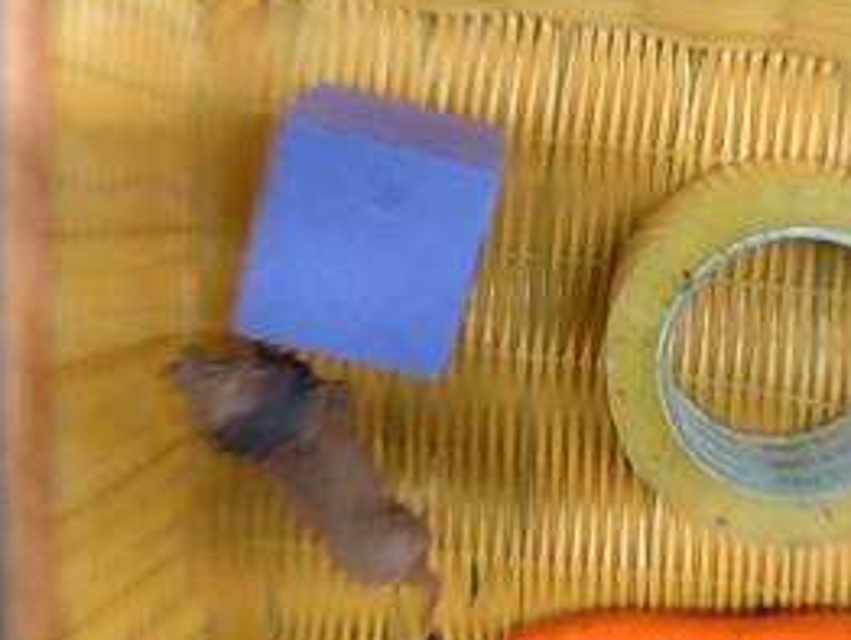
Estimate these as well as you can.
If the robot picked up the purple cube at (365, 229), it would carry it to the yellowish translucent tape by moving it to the right in the frame.
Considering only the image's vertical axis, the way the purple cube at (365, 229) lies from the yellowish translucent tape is up.
